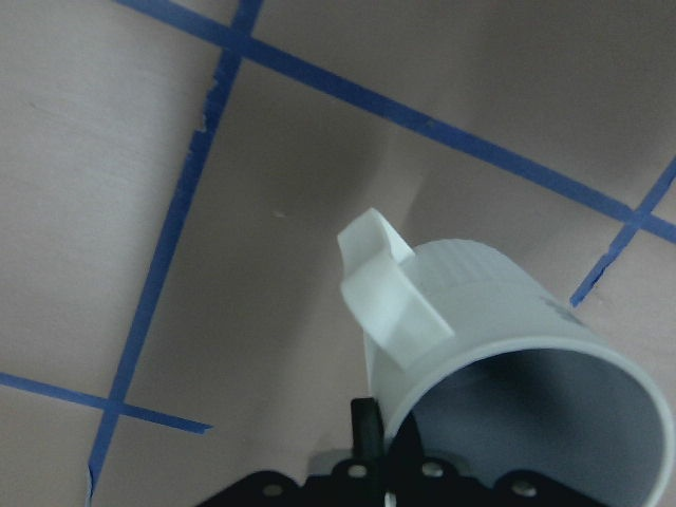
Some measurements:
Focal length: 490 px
Measured from the camera, the surface at 382,434 is 13.8 centimetres away.
Between the surface at 382,434 and the surface at 625,451, the distance is 7.8 centimetres.
From the surface at 7,385 to the surface at 396,326 it is 27.4 centimetres.
The depth of the surface at 396,326 is 13.4 centimetres.
The straight-line distance between the surface at 397,461 and the surface at 294,199 is 15.5 centimetres.
Of the surface at 303,41 and the surface at 625,451, the camera is farther from the surface at 303,41.
The distance from the camera to the surface at 294,199 is 25.0 centimetres.
In camera coordinates, the surface at 397,461 has a depth of 12.3 centimetres.
